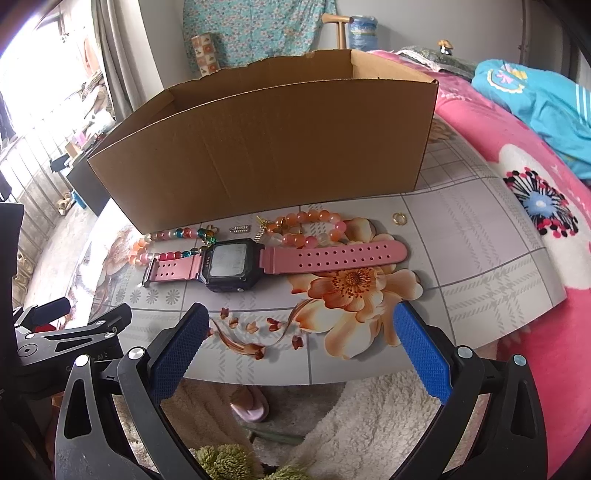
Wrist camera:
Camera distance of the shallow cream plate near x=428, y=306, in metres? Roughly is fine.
shallow cream plate not visible
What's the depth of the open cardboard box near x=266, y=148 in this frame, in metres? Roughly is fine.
0.19 m
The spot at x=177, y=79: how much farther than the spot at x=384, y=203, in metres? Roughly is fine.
1.02 m
